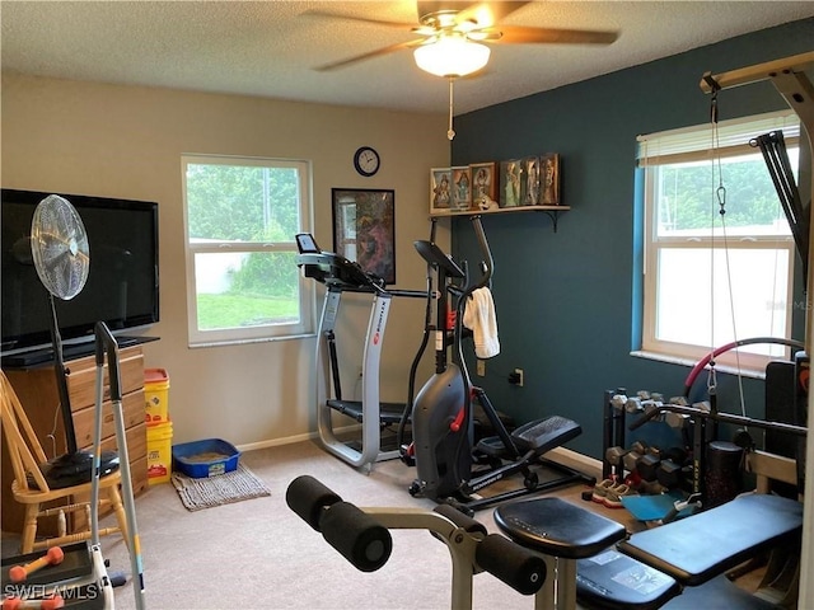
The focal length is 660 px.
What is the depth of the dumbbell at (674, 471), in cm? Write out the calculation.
Opposite edges: (673, 447), (673, 490)
True span: about 21.0 cm
Span in pixels = 490 - 447 = 43 px
Distance = focal length * true span / span in pixels = 660 * 21.0 / 43 = 322.3 cm
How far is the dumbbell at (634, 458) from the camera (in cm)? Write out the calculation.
Opposite edges: (640, 442), (625, 470)
True span: about 16.3 cm
Span in pixels = sqrt((640 - 625)^2 + (470 - 442)^2) = 32 px
Distance = focal length * true span / span in pixels = 660 * 16.3 / 32 = 336.2 cm
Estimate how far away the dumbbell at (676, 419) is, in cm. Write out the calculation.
Opposite edges: (665, 416), (688, 416)
True span: about 11.4 cm
Span in pixels = 688 - 665 = 23 px
Distance = focal length * true span / span in pixels = 660 * 11.4 / 23 = 327.1 cm
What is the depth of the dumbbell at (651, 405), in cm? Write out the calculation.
Opposite edges: (651, 393), (651, 420)
True span: about 13.1 cm
Span in pixels = 420 - 393 = 27 px
Distance = focal length * true span / span in pixels = 660 * 13.1 / 27 = 320.2 cm
